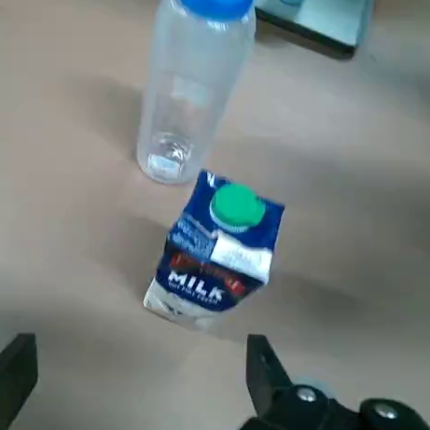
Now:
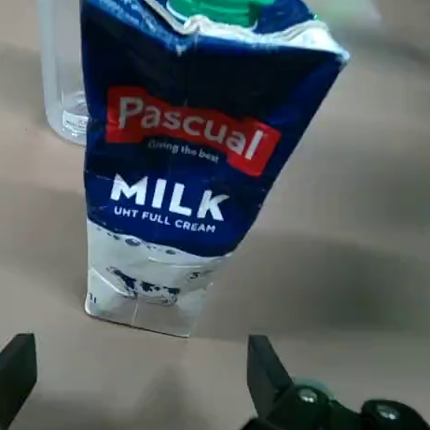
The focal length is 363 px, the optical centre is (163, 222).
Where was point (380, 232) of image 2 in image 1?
[365, 286]
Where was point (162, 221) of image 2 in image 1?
[191, 293]
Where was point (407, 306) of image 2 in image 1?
[362, 346]
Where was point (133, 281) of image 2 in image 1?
[173, 309]
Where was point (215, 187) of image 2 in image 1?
[220, 287]
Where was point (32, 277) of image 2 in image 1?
[115, 277]
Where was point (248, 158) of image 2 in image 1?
[233, 287]
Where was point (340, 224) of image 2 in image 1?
[336, 274]
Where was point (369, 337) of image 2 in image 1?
[325, 360]
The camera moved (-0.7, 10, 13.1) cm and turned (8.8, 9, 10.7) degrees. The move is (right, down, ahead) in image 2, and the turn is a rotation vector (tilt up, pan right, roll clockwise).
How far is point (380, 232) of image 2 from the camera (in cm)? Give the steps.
Same point in image 1: (365, 286)
Lens distortion: small
Corrected for the turn = (365, 286) rotated by (-8.8, -9, -10.7) degrees = (314, 306)
Shift in y = 306 − 232 = 74 px
Pixels from centre = 306 − 222 = 84 px
Depth = (focal length × move down − pixels from centre × move ahead) ÷ shift = (363 × 10 − 84 × 13.1) ÷ 74 = (3630 − 1100.4) ÷ 74 = 2529.6 ÷ 74 = 34.2 cm
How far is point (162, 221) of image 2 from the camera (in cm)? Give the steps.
Same point in image 1: (191, 293)
Lens distortion: small
Corrected for the turn = (191, 293) rotated by (-8.8, -9, -10.7) degrees = (153, 351)
Shift in y = 351 − 221 = 130 px
Pixels from centre = 351 − 222 = 129 px
Depth = (focal length × move down − pixels from centre × move ahead) ÷ shift = (363 × 10 − 129 × 13.1) ÷ 130 = (3630 − 1689.9) ÷ 130 = 1940.1 ÷ 130 = 14.9 cm
